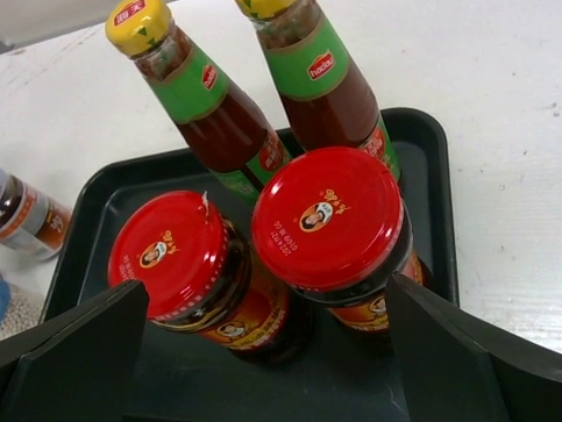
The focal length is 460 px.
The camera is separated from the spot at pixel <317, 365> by 12in.
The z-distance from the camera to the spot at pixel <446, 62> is 15in.
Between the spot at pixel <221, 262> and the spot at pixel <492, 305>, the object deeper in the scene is the spot at pixel <492, 305>.
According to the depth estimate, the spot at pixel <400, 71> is 15in from the camera.
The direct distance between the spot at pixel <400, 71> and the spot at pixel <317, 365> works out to 10in.
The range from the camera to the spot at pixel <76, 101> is 23in.
